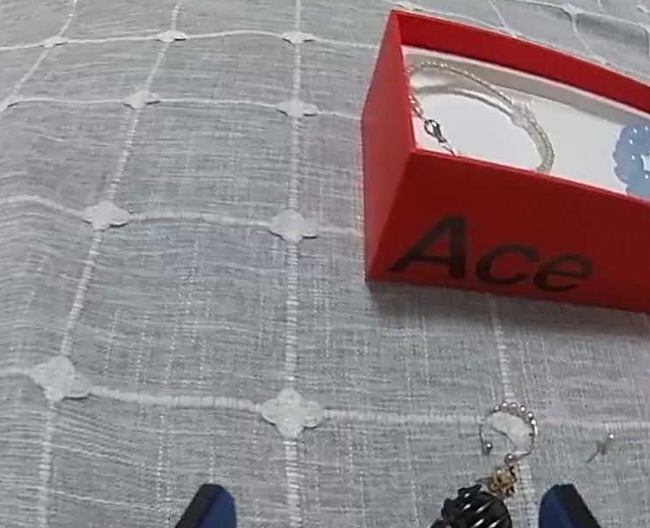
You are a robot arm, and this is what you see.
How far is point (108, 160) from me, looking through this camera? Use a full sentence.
The image puts point (108, 160) at a depth of 20.5 cm.
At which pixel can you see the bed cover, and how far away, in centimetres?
(58, 245), 17.6 cm
